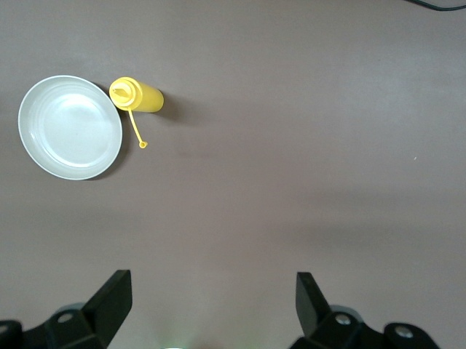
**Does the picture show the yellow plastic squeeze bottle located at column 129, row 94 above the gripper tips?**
yes

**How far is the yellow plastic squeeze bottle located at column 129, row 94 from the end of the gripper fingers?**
0.328 m

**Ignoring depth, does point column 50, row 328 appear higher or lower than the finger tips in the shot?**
lower

